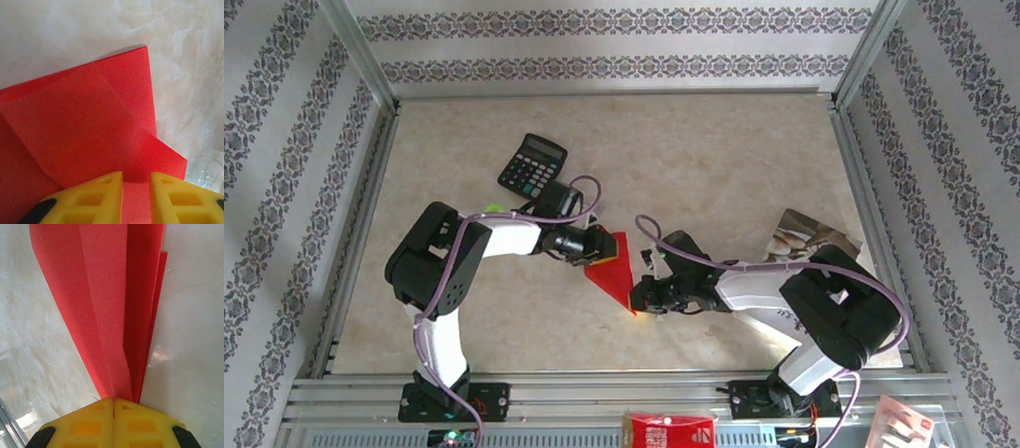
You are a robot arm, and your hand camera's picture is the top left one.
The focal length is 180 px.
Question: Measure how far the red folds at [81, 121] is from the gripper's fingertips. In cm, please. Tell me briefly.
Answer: From the fingertips, the distance to the red folds at [81, 121] comes to 4.5 centimeters.

